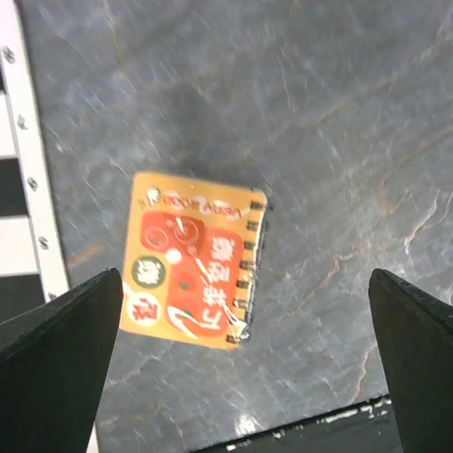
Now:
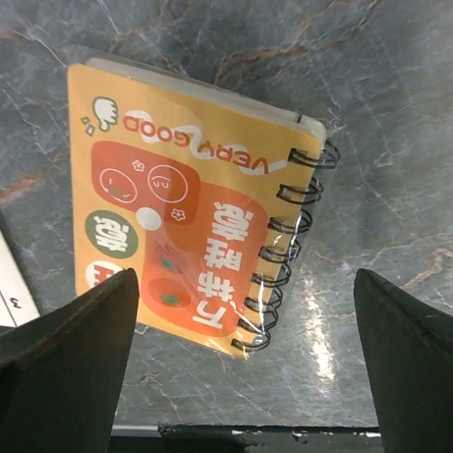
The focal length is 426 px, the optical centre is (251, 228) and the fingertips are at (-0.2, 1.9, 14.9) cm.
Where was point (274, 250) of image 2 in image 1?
[247, 261]
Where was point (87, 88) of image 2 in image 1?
[144, 183]
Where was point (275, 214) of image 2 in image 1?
[246, 239]
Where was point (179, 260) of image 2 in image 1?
[191, 281]
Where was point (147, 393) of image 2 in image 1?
[159, 422]
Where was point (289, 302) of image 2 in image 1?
[258, 307]
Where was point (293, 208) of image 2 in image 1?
[255, 235]
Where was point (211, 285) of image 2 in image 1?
[212, 295]
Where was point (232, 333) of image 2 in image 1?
[226, 330]
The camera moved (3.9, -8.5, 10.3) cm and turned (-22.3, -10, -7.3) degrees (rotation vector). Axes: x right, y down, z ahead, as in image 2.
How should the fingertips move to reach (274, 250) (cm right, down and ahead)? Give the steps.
Match in image 1: (247, 261)
Lens distortion: small
Corrected for the turn = (247, 261) rotated by (22.3, 10, 7.3) degrees = (331, 94)
Shift in y = 94 - 250 = -156 px
Pixels from centre = 94 - 228 = -134 px
Depth = (focal length * move down - pixels from centre * move ahead) / shift = (426 * (-8.5) - (-134) * 10.3) / (-156) = (-3621 - (-1380.2)) / (-156) = -2240.8 / (-156) = 14.4 cm
Right of the camera = (x - centre x) * depth / focal length = (274 - 251) * 14.4 / 426 = 0.8 cm
Down from the camera = (y - centre y) * depth / focal length = (250 - 228) * 14.4 / 426 = 0.7 cm
Offset = (right, down, depth) - fingertips = (0.8, 0.7, 14.4) - (-0.2, 1.9, 14.9) = (1.0, -1.2, -0.5) cm
Would the fingertips close on that exact spot? maybe
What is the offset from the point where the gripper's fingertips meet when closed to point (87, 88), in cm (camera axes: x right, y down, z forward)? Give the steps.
Match in image 1: (144, 183)
Lens distortion: small
Corrected for the turn = (144, 183) rotated by (22.3, 10, 7.3) degrees = (231, -8)
Shift in x = 231 - 87 = 144 px
Pixels from centre = 231 - 251 = -20 px
Depth = (focal length * move right - pixels from centre * move ahead) / shift = (426 * 3.9 - (-20) * 10.3) / 144 = (1661.4 - (-206)) / 144 = 1867.4 / 144 = 13.0 cm
Right of the camera = (x - centre x) * depth / focal length = (87 - 251) * 13.0 / 426 = -5.0 cm
Down from the camera = (y - centre y) * depth / focal length = (88 - 228) * 13.0 / 426 = -4.3 cm
Offset = (right, down, depth) - fingertips = (-5.0, -4.3, 13.0) - (-0.2, 1.9, 14.9) = (-4.8, -6.2, -1.9) cm
Would the fingertips close on that exact spot? no
